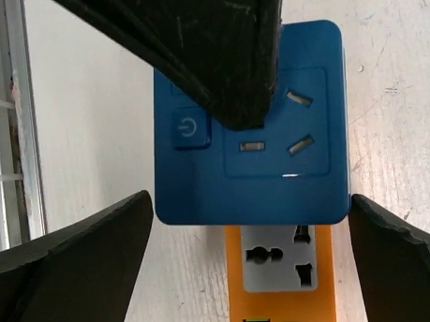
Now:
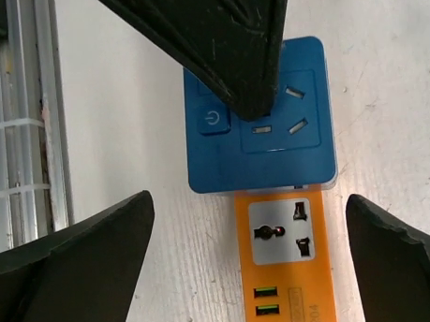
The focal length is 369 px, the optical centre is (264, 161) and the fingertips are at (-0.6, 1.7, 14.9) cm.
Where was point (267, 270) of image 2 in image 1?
[259, 300]
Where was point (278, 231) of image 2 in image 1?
[275, 254]
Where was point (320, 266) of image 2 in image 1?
[323, 298]
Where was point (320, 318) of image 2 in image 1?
out of view
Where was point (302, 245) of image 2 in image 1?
[302, 272]
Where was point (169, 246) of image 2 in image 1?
[152, 251]
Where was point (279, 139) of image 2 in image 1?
[275, 162]
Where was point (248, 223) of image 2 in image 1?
[240, 241]
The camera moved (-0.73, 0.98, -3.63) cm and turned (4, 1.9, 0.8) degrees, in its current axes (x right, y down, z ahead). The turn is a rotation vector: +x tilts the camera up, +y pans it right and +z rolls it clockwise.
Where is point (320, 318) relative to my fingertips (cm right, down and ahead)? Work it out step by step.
Match in image 1: out of view, so can't triangulate
Depth by eye ≈ 19.4 cm
Right of the camera = (x − centre x) × depth ÷ focal length = (320 − 264) × 19.4 ÷ 369 = 2.9 cm
Down from the camera = (y − centre y) × depth ÷ focal length = (318 − 161) × 19.4 ÷ 369 = 8.3 cm
Offset = (right, down, depth) − fingertips = (2.9, 8.3, 19.4) − (-0.6, 1.7, 14.9) = (3.5, 6.6, 4.5) cm
Between the fingers? no
